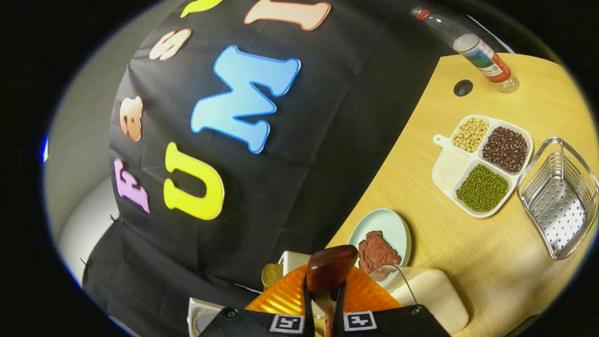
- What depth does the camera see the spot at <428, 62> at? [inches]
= 15.7
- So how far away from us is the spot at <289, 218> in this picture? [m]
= 0.689
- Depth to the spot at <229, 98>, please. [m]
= 0.563
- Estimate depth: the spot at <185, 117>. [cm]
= 59.3
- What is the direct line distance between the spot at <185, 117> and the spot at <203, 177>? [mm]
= 268
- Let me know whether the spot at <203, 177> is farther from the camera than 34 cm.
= yes
